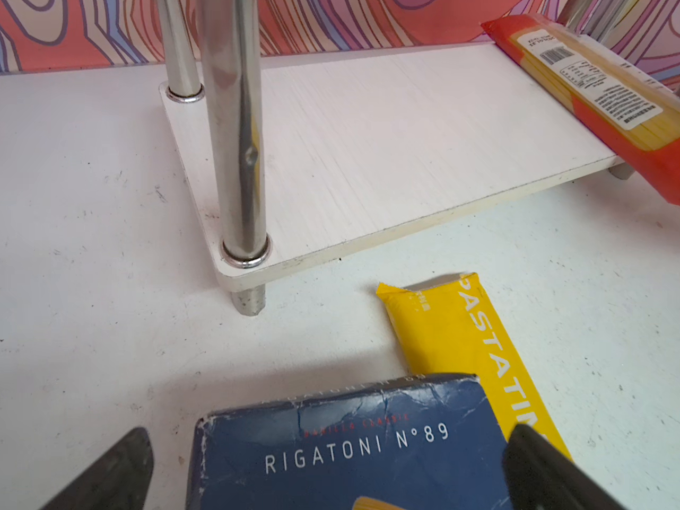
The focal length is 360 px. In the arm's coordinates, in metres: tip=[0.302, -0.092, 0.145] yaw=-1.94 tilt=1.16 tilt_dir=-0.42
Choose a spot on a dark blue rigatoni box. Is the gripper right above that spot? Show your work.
Dark blue rigatoni box: at (356, 476)
Going straight down, the gripper lands at: (300, 492)
Error right in the picture ≈ 0.025 m
Error up in the picture ≈ 0.005 m
Picture right, in the arm's axes = (cos(yaw), sin(yaw)) = (cos(-1.94), sin(-1.94)) = (-0.361, -0.933)
Picture up, in the arm's axes = (-sin(yaw), cos(yaw)) = (0.933, -0.361)
Move = error right · picture right + error up · picture up = 0.025 · (-0.361, -0.933) + 0.005 · (0.933, -0.361) = (-0.004, -0.025) m
New position = tip + move = (0.302, -0.092) + (-0.004, -0.025) = (0.298, -0.117) m
Length of the move = √((-0.004)² + (-0.025)²) = 0.025 m
Lined up (within 0.02 m)? 0.025 ≥ 0.02, so no
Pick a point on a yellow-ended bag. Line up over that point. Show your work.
Yellow-ended bag: at (447, 326)
Going straight down, the gripper lands at: (300, 492)
Error right in the picture ≈ 0.101 m
Error up in the picture ≈ 0.096 m
Picture right, in the arm's axes = (cos(yaw), sin(yaw)) = (cos(-1.94), sin(-1.94)) = (-0.361, -0.933)
Picture up, in the arm's axes = (-sin(yaw), cos(yaw)) = (0.933, -0.361)
Move = error right · picture right + error up · picture up = 0.101 · (-0.361, -0.933) + 0.096 · (0.933, -0.361) = (0.053, -0.129) m
New position = tip + move = (0.302, -0.092) + (0.053, -0.129) = (0.355, -0.221) m
Length of the move = √(0.053² + (-0.129)²) = 0.139 m
Lined up before the move (within 0.02 m)? 0.139 ≥ 0.02, so no
